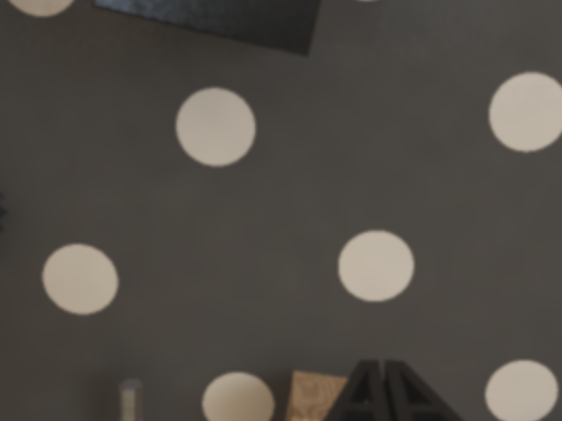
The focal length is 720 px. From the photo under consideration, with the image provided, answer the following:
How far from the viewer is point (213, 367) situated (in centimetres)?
19.3

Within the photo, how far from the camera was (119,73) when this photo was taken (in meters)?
0.171

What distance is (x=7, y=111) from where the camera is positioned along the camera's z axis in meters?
0.175

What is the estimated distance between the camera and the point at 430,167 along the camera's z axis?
6.88 inches

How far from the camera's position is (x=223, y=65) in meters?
0.169

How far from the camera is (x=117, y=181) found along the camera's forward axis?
179mm

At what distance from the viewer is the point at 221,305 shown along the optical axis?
188mm
